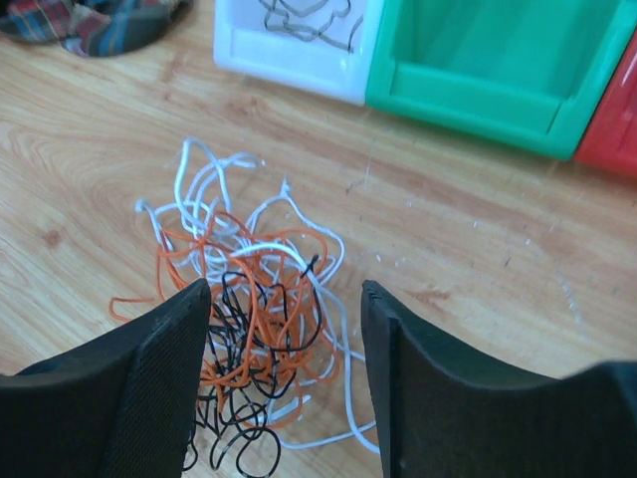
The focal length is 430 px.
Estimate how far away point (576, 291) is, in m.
0.220
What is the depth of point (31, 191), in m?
0.333
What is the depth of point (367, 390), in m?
0.220
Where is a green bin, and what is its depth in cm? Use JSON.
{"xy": [493, 69], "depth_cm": 29.0}
